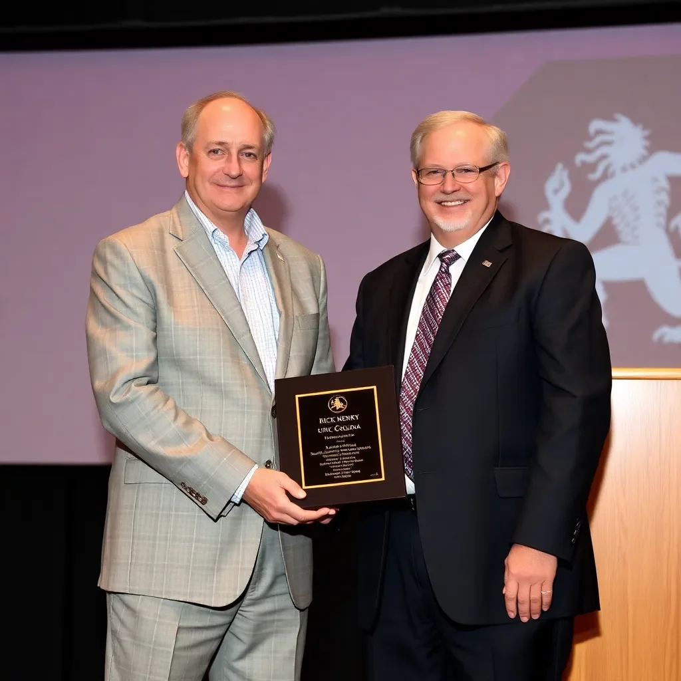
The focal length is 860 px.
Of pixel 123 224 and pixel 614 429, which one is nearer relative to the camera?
pixel 614 429

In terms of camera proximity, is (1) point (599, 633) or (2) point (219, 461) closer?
(2) point (219, 461)

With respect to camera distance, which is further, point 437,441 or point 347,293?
point 347,293

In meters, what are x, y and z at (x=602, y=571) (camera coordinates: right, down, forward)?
(0.78, 0.69, 2.56)

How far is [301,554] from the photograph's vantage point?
7.77 feet

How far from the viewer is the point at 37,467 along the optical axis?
13.1 feet

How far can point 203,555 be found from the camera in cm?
221

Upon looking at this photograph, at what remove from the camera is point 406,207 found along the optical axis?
4.00 meters

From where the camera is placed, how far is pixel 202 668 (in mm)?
2293

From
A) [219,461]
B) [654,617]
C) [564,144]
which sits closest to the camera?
[219,461]

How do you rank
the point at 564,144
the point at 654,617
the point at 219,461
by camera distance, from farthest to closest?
the point at 564,144 → the point at 654,617 → the point at 219,461

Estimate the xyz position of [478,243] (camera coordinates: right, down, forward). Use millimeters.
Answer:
(380, -267, 2373)

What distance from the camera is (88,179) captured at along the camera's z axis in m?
4.14

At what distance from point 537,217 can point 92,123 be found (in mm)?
2157

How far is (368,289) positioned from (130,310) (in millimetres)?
759

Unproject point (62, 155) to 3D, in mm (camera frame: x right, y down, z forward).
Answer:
(-1343, -893, 4164)

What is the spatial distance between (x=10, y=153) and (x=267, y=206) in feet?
4.27

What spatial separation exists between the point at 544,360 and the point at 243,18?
2.49m

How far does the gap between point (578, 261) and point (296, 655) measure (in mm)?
1314

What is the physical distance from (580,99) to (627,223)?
0.60 metres

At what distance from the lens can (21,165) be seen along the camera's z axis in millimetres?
4180

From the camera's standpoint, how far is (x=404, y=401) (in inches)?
90.2

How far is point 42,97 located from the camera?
13.8 ft
